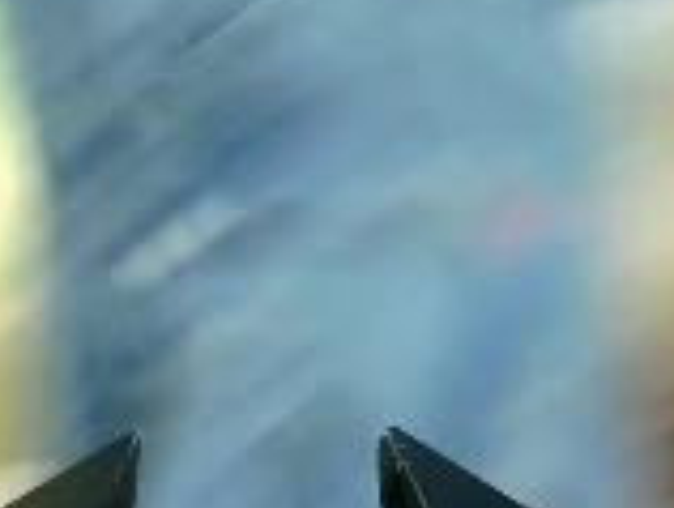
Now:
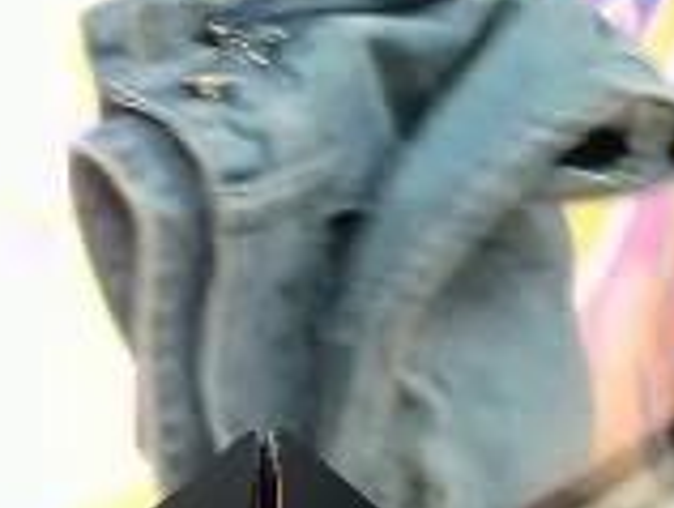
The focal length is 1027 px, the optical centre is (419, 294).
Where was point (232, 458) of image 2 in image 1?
on the gripper
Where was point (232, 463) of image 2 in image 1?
on the gripper
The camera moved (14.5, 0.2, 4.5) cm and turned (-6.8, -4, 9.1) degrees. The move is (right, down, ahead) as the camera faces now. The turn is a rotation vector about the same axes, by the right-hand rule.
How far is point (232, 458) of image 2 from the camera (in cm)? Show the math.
Match in image 1: it moves with the camera, so can't triangulate
Depth ≈ 14.7 cm
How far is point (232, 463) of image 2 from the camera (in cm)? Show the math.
Match in image 1: it moves with the camera, so can't triangulate
Depth ≈ 14.5 cm
